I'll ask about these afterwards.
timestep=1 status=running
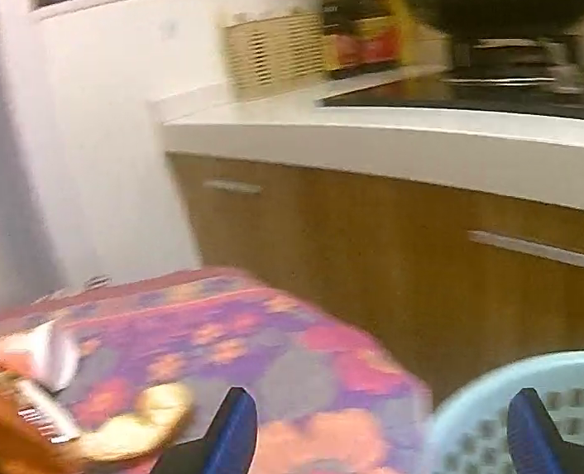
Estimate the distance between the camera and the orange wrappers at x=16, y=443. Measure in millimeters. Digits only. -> 223
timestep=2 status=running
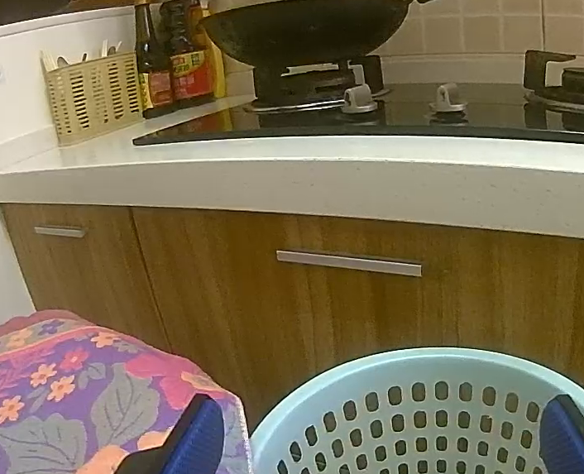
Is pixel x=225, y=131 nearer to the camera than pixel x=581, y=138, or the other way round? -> pixel x=581, y=138
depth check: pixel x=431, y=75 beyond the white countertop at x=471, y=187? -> yes
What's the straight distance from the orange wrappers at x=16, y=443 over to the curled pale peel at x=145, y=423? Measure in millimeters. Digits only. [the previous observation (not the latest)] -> 86
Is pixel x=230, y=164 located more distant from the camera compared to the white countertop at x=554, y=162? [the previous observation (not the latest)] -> yes
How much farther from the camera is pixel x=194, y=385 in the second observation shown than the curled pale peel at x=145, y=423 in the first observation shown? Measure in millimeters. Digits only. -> 59
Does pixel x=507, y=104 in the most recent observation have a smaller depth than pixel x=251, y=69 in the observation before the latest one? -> yes
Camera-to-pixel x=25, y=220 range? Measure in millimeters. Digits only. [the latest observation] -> 765
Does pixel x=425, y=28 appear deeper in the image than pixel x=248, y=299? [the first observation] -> yes
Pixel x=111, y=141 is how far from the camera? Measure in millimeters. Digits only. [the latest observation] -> 771
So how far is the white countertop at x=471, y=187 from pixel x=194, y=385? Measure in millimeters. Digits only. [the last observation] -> 243
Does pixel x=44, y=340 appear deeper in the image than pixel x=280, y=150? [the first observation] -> no
